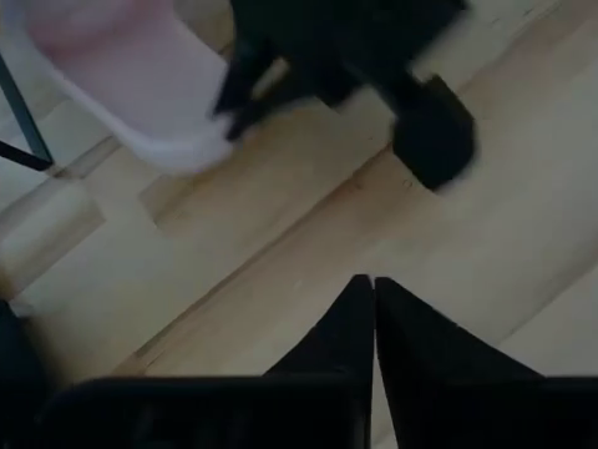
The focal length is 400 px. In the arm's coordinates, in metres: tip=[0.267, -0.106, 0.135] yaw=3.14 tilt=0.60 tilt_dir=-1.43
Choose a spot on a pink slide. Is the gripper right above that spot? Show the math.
Pink slide: pixel (128, 62)
Where the gripper would land: (376, 316)
Offset right in the image ≈ -0.168 m
Offset up in the image ≈ 0.175 m
Image right, in the arm's axes = (cos(yaw), sin(yaw)) = (cos(3.14), sin(3.14)) = (-1.000, 0.002)
Image up, in the arm's axes = (-sin(yaw), cos(yaw)) = (-0.002, -1.000)
Move = offset right * image right + offset up * image up = -0.168 * (-1.000, 0.002) + 0.175 * (-0.002, -1.000) = (0.168, -0.175) m
New position = tip + move = (0.267, -0.106) + (0.168, -0.175) = (0.435, -0.281) m
Distance to move = sqrt(0.168^2 + (-0.175)^2) = 0.243 m
Lined up (within 0.02 m)? 0.243 >= 0.02, so no
